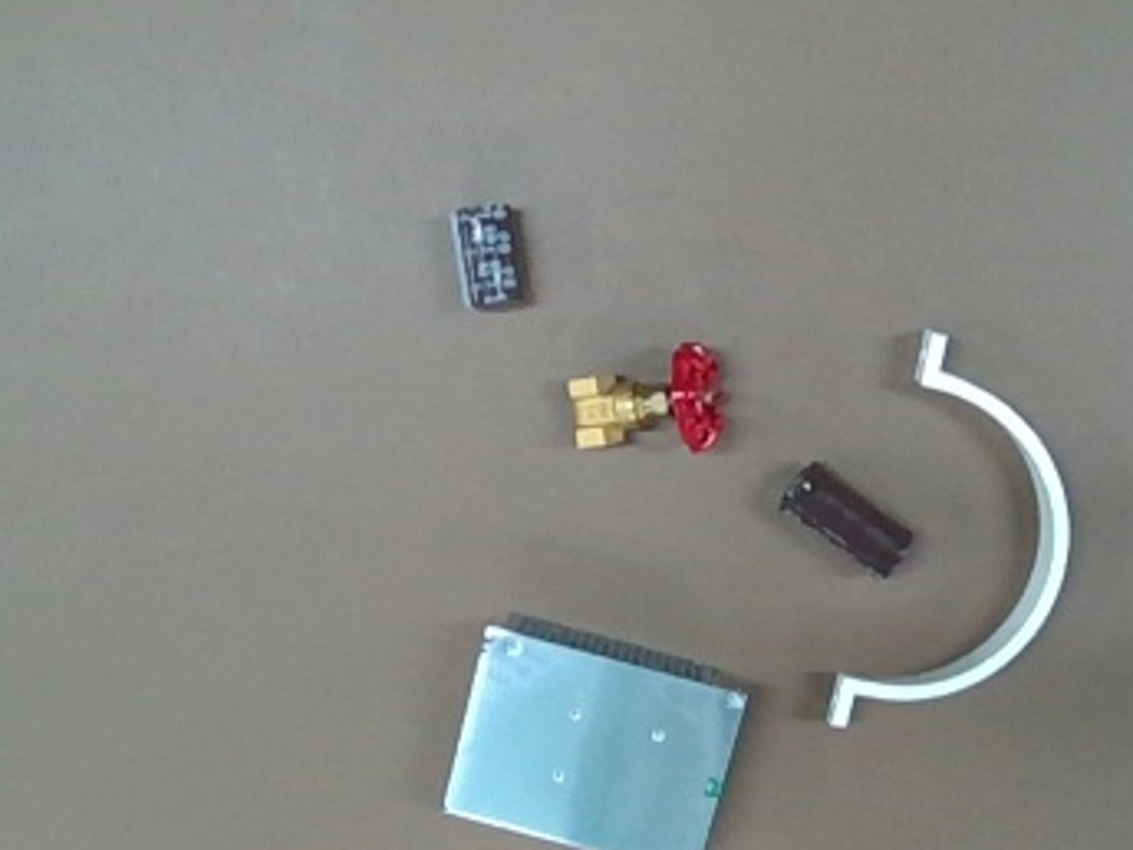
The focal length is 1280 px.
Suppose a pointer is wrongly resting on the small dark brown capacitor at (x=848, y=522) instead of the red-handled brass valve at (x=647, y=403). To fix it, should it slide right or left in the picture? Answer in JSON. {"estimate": "left"}
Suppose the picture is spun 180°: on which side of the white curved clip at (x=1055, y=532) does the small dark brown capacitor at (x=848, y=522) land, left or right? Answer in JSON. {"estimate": "right"}
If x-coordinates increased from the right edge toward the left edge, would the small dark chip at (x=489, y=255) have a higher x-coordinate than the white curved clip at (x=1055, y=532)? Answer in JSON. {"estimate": "yes"}
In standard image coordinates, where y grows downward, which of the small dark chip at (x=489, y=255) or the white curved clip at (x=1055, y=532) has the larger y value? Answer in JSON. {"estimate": "the white curved clip"}
